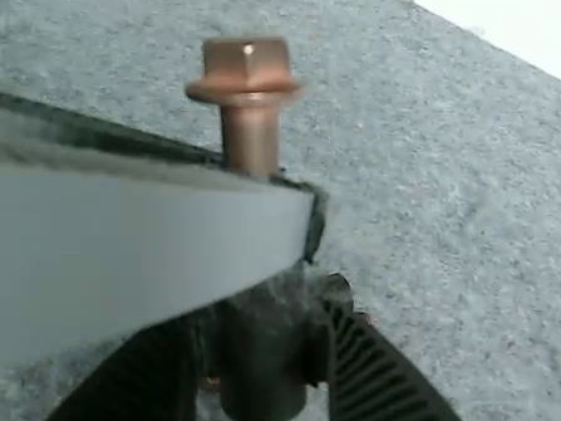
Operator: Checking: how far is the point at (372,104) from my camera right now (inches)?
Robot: I'd say 13.8 in.
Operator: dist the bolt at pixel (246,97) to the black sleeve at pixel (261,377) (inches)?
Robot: Somewhere around 2.0 in.
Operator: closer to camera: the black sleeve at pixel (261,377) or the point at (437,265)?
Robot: It's the black sleeve at pixel (261,377).
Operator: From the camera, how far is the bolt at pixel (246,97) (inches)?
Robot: That's 3.6 in.
